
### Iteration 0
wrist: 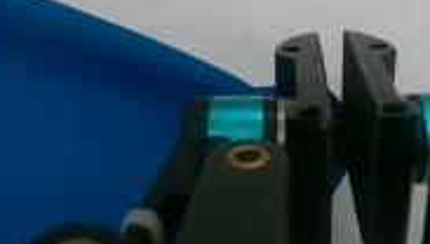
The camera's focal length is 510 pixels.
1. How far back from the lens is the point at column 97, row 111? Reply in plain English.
Approximately 138mm.

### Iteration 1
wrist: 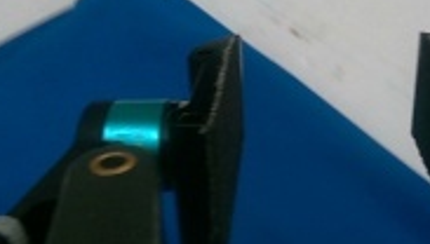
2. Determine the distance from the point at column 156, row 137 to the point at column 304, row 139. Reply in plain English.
It comes to 125mm.
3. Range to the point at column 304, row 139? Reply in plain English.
The point at column 304, row 139 sits about 200mm away.
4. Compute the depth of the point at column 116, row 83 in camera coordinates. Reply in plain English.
The depth is 230mm.

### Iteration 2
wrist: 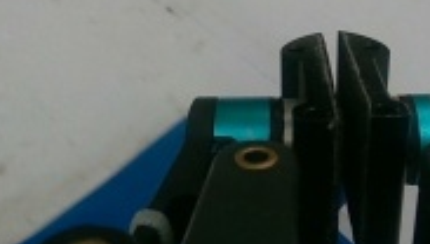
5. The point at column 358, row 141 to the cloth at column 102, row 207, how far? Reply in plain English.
Around 149mm.
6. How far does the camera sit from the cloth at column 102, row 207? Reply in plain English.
About 216mm.
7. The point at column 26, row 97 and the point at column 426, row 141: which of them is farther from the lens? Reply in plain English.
The point at column 26, row 97 sits farther back.

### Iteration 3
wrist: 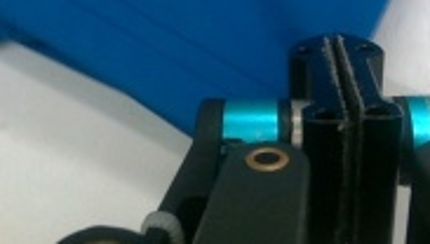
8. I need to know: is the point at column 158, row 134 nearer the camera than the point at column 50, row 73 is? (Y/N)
Y.

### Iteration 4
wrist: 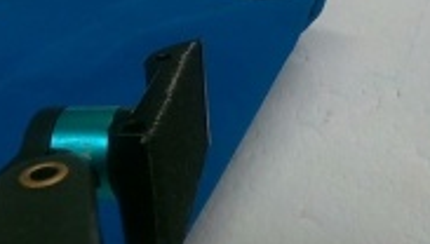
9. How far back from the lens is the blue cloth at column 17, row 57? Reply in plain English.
Maybe 237mm.
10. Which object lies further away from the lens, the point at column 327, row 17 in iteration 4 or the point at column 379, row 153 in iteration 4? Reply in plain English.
Farther: the point at column 327, row 17 in iteration 4
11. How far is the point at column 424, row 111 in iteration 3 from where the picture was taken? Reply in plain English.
Looks like 81mm.
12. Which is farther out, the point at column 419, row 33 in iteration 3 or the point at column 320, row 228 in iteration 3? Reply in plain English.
The point at column 419, row 33 in iteration 3 is deeper.
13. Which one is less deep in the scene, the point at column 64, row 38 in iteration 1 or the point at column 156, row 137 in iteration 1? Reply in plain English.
The point at column 156, row 137 in iteration 1 is nearer the lens.
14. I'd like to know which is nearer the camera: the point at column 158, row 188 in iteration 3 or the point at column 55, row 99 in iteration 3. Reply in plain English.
The point at column 158, row 188 in iteration 3 is nearer.
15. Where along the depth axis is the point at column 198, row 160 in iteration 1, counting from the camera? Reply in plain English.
Around 80mm.
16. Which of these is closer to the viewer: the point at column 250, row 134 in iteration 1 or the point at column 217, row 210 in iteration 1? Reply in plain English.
The point at column 217, row 210 in iteration 1 is closest.
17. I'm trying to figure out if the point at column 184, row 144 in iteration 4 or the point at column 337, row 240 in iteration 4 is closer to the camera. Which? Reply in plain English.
The point at column 184, row 144 in iteration 4 is closer.
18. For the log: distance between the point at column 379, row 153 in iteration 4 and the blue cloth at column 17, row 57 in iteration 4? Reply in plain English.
My estimate is 162mm.
